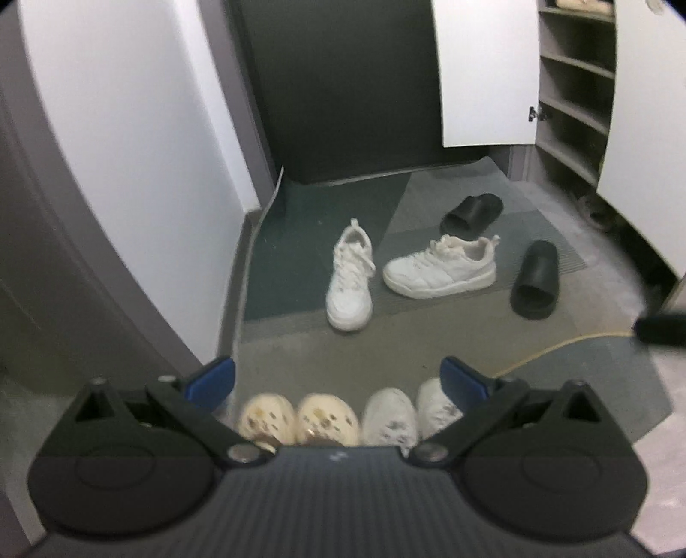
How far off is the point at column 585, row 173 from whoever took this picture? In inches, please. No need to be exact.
29 inches
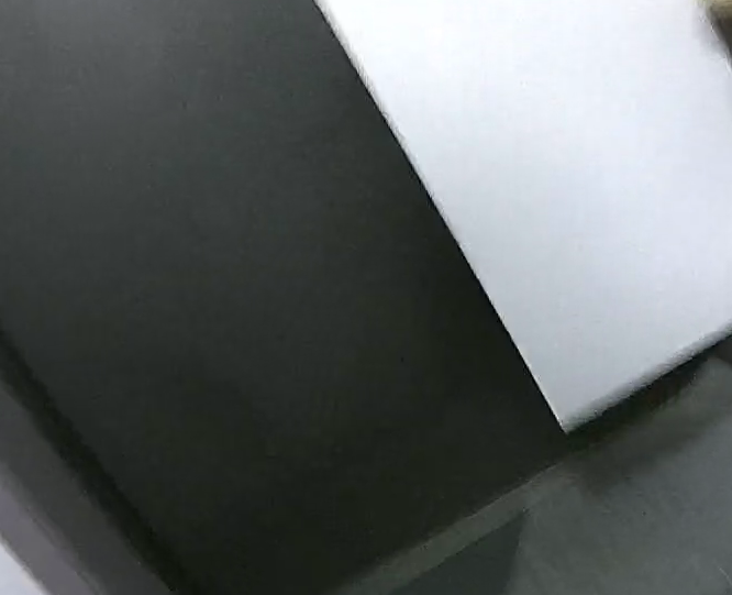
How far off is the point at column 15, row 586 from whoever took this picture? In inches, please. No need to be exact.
37 inches
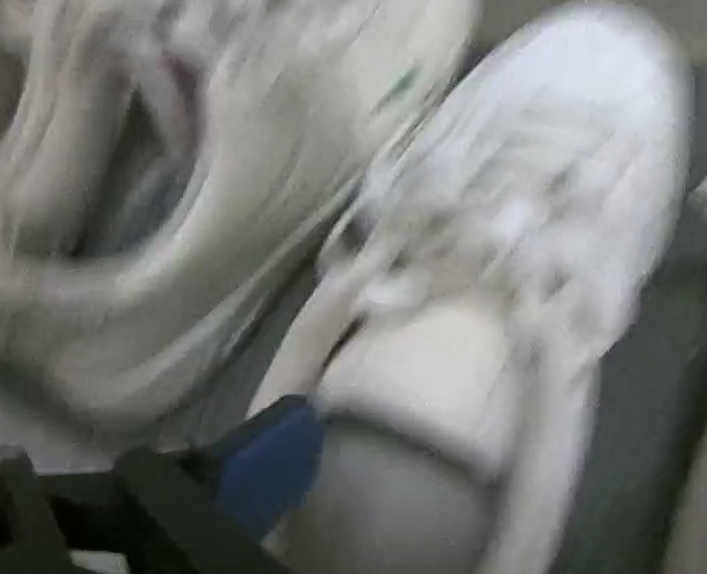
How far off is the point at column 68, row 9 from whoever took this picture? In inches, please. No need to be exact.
11 inches
